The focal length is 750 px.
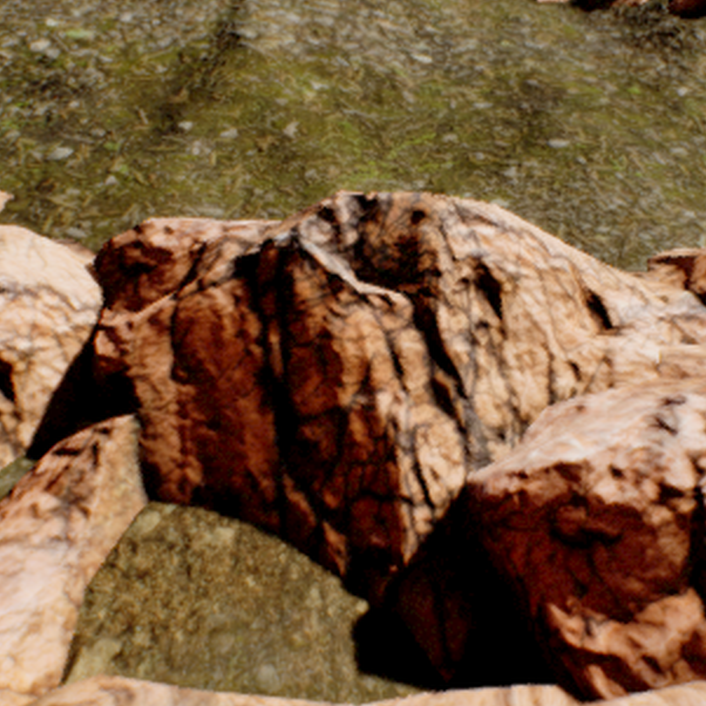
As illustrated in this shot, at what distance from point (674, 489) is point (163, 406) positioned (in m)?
15.4

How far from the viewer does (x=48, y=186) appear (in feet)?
127

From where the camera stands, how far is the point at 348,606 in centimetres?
2068

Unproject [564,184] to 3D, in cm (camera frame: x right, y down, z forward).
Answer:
(1086, -867, 3678)

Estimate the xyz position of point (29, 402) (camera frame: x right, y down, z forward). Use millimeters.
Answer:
(-10400, 1479, 26047)

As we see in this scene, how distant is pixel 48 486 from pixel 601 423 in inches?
630

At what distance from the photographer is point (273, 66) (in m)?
46.6

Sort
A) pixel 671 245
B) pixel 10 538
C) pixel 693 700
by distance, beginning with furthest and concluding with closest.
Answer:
pixel 671 245, pixel 10 538, pixel 693 700

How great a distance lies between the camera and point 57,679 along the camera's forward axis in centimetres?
1983

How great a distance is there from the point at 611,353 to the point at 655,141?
2091 centimetres

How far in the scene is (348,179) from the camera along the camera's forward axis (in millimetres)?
38514

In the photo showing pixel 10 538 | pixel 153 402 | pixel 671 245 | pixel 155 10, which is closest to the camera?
pixel 10 538

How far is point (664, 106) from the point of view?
43579 millimetres

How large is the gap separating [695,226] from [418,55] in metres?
25.6

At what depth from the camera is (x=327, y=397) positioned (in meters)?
22.7

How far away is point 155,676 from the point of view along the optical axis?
64.4ft

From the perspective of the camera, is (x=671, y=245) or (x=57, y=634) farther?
(x=671, y=245)

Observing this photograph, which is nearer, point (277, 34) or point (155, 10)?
point (277, 34)

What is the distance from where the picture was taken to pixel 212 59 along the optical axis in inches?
1866

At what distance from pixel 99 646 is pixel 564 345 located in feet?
52.6

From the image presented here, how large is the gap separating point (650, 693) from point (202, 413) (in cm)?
1467

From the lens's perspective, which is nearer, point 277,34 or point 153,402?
point 153,402

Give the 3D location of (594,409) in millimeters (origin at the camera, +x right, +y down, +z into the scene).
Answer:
(7507, 1681, 22601)
